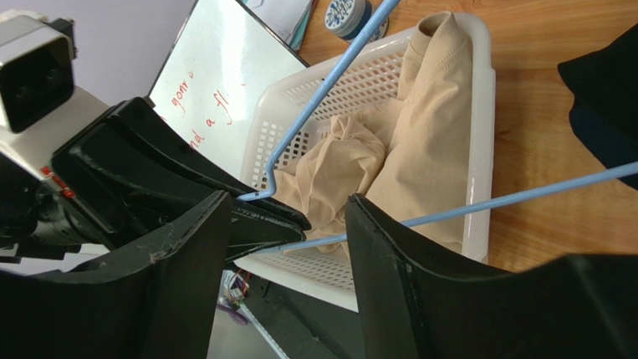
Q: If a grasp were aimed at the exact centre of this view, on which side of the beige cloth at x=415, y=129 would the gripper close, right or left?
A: left
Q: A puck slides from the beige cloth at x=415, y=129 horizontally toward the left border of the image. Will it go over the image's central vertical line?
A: yes
